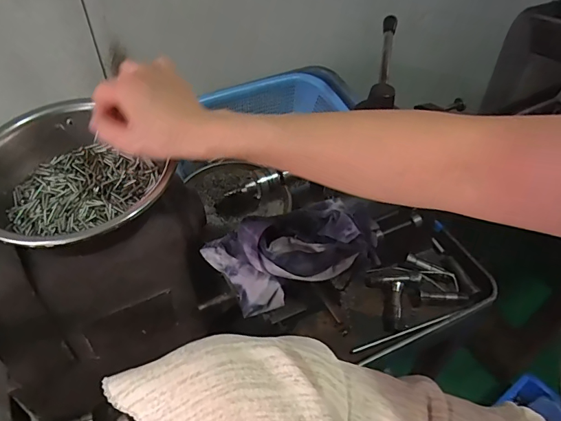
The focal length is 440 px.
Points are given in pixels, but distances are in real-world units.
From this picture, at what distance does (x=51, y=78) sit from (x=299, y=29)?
575 millimetres

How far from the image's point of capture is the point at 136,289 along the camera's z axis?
0.454 meters

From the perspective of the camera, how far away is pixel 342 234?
44.5 centimetres

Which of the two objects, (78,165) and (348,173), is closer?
(348,173)

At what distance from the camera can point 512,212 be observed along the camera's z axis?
31.8 centimetres

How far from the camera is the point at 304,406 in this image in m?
0.298

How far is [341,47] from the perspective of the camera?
3.745ft

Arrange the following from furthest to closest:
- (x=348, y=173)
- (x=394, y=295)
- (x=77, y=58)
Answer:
(x=77, y=58) → (x=394, y=295) → (x=348, y=173)

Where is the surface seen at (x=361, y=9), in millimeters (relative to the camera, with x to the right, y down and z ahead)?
(193, -486, 1072)

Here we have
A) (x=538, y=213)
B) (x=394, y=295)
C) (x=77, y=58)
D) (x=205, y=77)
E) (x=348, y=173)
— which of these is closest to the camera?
(x=538, y=213)

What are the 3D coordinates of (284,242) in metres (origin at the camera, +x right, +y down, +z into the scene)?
(0.004, 0.032, 0.442)

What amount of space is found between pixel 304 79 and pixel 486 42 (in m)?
0.835

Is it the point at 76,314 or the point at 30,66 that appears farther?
the point at 30,66

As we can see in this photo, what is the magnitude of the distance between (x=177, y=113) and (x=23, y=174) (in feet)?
0.639

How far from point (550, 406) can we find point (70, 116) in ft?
4.142

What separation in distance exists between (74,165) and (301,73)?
51.1 cm

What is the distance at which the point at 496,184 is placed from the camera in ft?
1.014

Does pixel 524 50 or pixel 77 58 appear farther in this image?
pixel 524 50

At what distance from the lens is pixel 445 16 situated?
4.064ft

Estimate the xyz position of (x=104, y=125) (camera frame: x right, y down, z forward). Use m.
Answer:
(-0.147, -0.071, 0.354)

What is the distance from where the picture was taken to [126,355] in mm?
510

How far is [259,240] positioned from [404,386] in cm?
17.7

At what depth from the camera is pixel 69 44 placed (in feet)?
2.391
